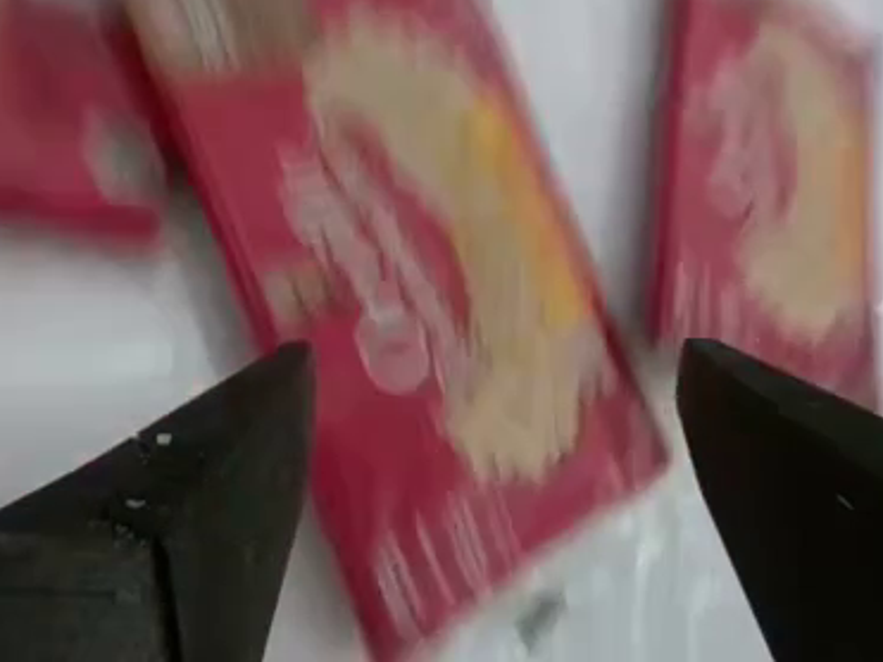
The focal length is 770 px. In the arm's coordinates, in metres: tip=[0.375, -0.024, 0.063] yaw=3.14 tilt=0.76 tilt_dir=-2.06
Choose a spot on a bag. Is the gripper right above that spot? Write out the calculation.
Bag: at (441, 282)
Where the gripper would land: (390, 392)
Offset right in the image ≈ 0.012 m
Offset up in the image ≈ 0.023 m
Image right, in the arm's axes = (cos(yaw), sin(yaw)) = (cos(3.14), sin(3.14)) = (-1.000, 0.002)
Image up, in the arm's axes = (-sin(yaw), cos(yaw)) = (-0.002, -1.000)
Move = offset right × image right + offset up × image up = 0.012 × (-1.000, 0.002) + 0.023 × (-0.002, -1.000) = (-0.012, -0.023) m
Goal = tip + move = (0.375, -0.024) + (-0.012, -0.023) = (0.363, -0.047) m
Length of the move = √((-0.012)² + (-0.023)²) = 0.026 m
Lined up (within 0.02 m)? 0.026 ≥ 0.02, so no
